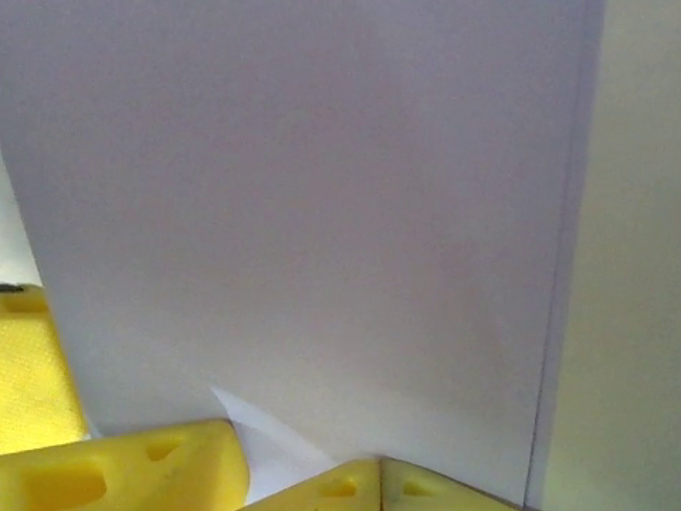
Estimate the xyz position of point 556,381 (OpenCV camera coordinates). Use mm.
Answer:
(25, 15, 63)

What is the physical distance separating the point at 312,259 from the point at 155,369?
4.5 centimetres

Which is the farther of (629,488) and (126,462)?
(126,462)

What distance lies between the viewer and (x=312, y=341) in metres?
0.087

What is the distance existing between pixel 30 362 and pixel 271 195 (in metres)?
0.091

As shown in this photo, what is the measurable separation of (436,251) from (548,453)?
0.029 m

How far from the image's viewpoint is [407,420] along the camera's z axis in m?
0.082

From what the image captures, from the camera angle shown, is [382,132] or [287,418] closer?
[382,132]

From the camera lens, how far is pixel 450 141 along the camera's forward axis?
62mm

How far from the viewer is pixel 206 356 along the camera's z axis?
98 mm

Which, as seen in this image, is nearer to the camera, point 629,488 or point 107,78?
point 629,488

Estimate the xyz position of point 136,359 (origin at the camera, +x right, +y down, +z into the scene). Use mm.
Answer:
(-38, 20, 107)

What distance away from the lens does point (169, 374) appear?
10.4 centimetres

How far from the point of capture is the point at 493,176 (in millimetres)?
60

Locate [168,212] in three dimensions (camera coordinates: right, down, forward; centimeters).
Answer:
(-2.7, -0.7, 8.9)

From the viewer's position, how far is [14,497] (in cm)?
7.5

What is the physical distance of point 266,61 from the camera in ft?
0.236

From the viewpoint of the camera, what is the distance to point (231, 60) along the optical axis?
0.074m

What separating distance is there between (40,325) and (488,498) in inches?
4.33

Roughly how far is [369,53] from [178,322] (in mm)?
58
